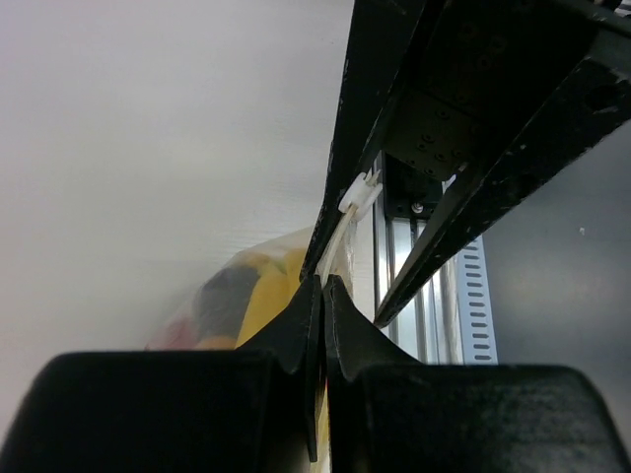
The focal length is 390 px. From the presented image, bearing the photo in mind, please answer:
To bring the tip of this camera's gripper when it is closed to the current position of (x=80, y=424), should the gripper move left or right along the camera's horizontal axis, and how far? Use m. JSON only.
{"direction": "left", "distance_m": 0.020}

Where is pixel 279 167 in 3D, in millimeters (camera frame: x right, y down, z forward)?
(-46, -78, 429)

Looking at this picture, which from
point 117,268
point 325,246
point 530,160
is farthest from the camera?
point 117,268

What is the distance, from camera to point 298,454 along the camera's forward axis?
0.228 feet

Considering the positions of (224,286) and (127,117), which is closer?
(224,286)

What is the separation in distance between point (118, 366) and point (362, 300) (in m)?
0.373

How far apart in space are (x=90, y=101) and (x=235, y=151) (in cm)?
16.2

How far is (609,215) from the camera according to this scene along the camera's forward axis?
503 mm

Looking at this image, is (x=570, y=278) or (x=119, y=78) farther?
(x=570, y=278)

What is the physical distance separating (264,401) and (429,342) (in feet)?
1.268

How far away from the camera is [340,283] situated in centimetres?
13.4

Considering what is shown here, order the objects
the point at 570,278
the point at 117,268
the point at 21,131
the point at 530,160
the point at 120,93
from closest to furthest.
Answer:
the point at 530,160 < the point at 117,268 < the point at 21,131 < the point at 120,93 < the point at 570,278

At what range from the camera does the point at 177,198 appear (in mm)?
393

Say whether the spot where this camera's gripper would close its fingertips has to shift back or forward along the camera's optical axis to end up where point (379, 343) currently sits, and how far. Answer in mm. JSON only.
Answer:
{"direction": "back", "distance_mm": 65}

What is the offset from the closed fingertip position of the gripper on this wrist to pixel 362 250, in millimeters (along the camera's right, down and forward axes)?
(44, -5, 267)

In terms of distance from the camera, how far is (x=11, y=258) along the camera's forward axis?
0.342 metres

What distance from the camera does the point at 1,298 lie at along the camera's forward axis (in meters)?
0.330

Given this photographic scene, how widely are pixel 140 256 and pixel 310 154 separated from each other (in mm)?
211

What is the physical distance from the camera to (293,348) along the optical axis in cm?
8.0

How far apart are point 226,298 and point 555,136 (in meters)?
0.312

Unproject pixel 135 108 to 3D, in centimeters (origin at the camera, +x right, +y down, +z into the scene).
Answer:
(-20.2, -14.0, 41.8)

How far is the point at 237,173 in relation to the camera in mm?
415

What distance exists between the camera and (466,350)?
1.310 feet

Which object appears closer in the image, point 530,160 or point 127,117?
point 530,160

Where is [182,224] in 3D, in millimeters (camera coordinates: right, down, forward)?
(-138, -13, 385)

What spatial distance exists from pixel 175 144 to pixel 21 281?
0.630 ft

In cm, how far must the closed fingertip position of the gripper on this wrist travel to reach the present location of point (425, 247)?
4.2
